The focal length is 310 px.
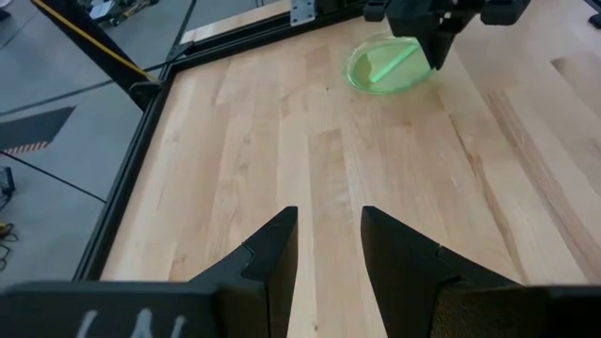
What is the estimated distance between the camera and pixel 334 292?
0.307 meters

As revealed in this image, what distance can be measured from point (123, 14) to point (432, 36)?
4.517 metres

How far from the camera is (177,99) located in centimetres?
60.9

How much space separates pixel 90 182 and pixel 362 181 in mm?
2270

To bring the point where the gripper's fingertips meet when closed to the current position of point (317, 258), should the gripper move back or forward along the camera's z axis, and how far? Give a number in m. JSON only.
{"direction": "forward", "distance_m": 0.224}

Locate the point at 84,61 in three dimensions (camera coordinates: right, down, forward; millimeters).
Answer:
(-2412, -1221, 3317)

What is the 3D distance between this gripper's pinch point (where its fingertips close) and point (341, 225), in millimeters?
244

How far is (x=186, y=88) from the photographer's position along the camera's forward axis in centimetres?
62.3

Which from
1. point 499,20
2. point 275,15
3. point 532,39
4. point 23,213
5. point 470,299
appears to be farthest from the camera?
point 23,213

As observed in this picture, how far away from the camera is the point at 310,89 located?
0.505 m

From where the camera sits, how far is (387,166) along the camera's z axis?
1.230 feet

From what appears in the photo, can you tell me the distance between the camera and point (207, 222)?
40.8 centimetres

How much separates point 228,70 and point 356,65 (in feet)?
0.870

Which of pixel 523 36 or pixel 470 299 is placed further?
pixel 523 36

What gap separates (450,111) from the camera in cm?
39.5

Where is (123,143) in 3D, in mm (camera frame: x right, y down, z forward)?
(-1307, -212, 2201)

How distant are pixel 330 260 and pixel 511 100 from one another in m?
0.300

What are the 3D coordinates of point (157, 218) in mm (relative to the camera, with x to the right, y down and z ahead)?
(-211, 67, 439)

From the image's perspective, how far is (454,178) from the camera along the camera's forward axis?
1.112ft

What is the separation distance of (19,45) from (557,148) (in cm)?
606.1

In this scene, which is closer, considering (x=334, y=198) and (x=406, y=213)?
(x=406, y=213)

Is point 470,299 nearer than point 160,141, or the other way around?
point 470,299

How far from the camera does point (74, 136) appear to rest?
8.120 feet

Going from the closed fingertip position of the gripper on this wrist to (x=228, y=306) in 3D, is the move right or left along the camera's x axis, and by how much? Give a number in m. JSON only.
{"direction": "left", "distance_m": 0.019}

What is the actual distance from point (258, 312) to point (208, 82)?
2.056ft

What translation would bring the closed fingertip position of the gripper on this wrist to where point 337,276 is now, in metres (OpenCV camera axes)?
(0.026, 0.089, 0.206)

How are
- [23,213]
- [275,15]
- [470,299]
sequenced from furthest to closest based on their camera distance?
[23,213]
[275,15]
[470,299]
